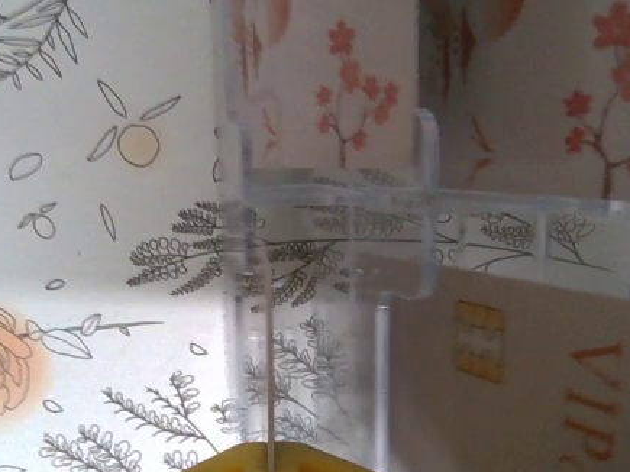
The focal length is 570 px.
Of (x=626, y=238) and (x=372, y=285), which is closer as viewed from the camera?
(x=372, y=285)

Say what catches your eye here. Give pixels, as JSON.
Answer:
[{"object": "clear rack", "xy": [330, 183]}]

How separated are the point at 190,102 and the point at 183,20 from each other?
0.017 meters

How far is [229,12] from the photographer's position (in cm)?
12.1

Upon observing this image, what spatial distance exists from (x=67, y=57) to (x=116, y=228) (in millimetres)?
38

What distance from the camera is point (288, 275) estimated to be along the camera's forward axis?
129 mm

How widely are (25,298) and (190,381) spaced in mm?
43

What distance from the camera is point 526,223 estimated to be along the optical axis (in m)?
0.136

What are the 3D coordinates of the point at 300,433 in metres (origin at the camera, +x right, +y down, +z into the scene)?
(-0.004, 0.047, 0.134)

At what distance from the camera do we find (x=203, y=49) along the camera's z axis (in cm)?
12.2

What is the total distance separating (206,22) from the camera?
121 mm

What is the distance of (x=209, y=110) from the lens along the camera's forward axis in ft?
0.406

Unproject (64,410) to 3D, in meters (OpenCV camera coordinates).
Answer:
(-0.060, 0.042, 0.129)

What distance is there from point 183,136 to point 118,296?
0.130ft

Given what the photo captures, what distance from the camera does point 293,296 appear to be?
0.129m

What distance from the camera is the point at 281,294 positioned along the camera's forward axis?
0.424 ft

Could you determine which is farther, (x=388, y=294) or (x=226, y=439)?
(x=226, y=439)

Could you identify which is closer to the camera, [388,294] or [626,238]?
[388,294]
